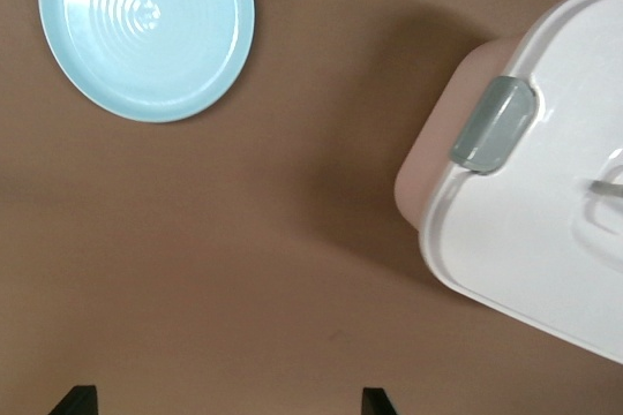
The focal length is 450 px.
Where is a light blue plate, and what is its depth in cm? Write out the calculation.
Pixel: (150, 37)
Edges: (49, 42), (250, 42)
Span in the image = 250 - 49 = 201 px
Actual span: about 17.9 cm
Distance = focal length * actual span / span in the image = 450 * 17.9 / 201 = 40.1 cm
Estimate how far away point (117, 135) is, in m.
0.441
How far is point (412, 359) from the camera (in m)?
0.562
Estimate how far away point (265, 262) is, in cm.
50.1
